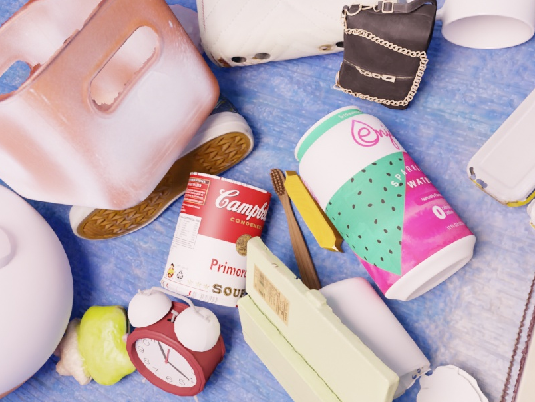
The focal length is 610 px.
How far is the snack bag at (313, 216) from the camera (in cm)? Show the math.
Edges: (285, 171), (341, 252)
Real size ≈ 9.7 cm
Apparent size = sqrt((341 - 285)^2 + (252 - 171)^2) = 98 px
Depth = focal length * real size / apparent size = 610 * 9.7 / 98 = 60.4 cm
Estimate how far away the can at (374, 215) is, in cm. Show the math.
Edges: (316, 123), (442, 282)
Real size ≈ 17.9 cm
Apparent size = sqrt((442 - 316)^2 + (282 - 123)^2) = 203 px
Depth = focal length * real size / apparent size = 610 * 17.9 / 203 = 53.8 cm
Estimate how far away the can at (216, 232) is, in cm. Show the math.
Edges: (232, 180), (199, 300)
Real size ≈ 12.5 cm
Apparent size = sqrt((232 - 199)^2 + (300 - 180)^2) = 124 px
Depth = focal length * real size / apparent size = 610 * 12.5 / 124 = 61.5 cm
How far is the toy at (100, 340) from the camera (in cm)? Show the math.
Edges: (56, 368), (135, 368)
Real size ≈ 9.1 cm
Apparent size = 135 - 56 = 79 px
Depth = focal length * real size / apparent size = 610 * 9.1 / 79 = 70.3 cm
